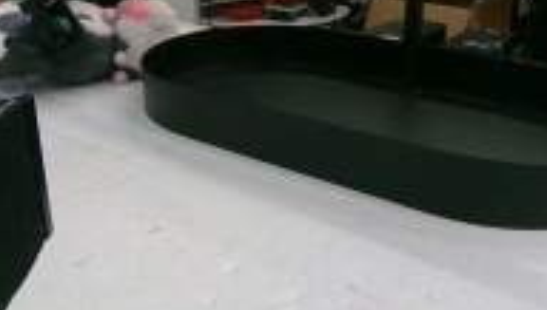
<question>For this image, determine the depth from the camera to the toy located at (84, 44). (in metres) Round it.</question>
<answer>0.41 m from the camera.</answer>
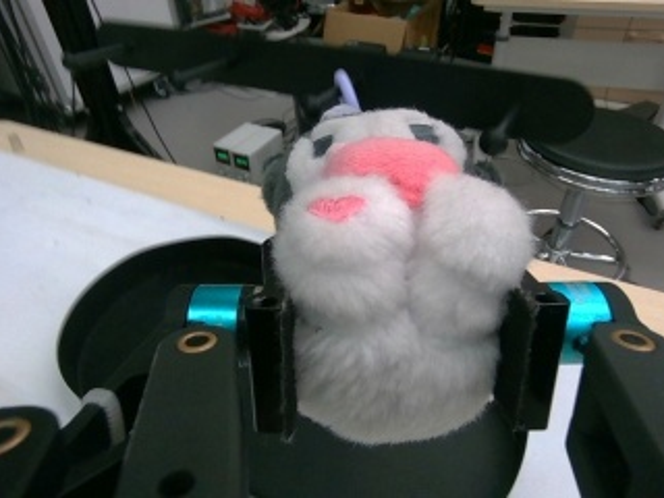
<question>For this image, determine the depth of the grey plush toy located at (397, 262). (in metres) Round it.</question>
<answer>0.08 m from the camera.</answer>
